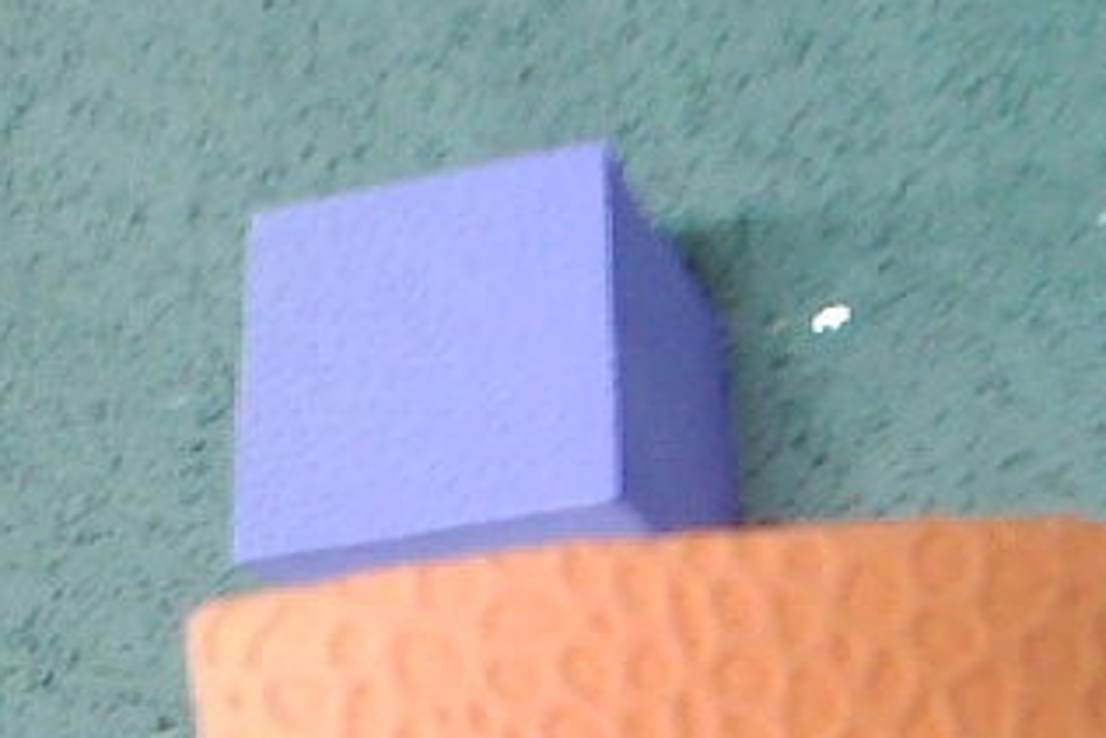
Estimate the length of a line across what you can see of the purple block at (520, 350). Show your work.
Physical size ≈ 8.1 cm
Edge pixels: (239, 387), (718, 325)
Size in the image = √((718 − 239)² + (387 − 325)²) = 483 px
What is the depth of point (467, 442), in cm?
24.5
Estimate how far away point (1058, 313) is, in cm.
29.2
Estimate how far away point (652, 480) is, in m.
0.25
